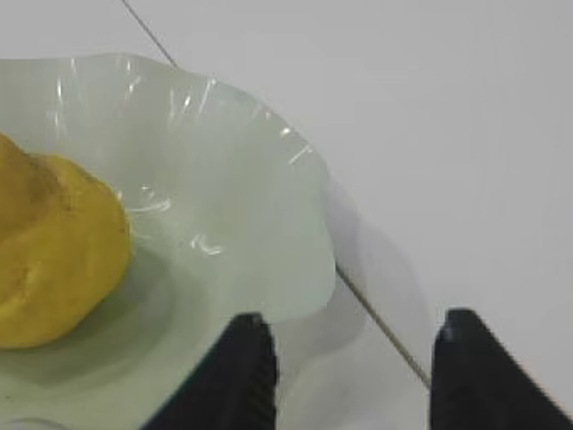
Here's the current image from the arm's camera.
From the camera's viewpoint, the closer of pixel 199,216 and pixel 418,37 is pixel 199,216.
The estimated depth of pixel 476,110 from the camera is 477 mm.
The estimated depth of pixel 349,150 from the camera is 442 mm.
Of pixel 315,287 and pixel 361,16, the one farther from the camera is pixel 361,16.
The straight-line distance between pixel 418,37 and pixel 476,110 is 91 mm.
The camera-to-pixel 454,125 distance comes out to 463 mm.
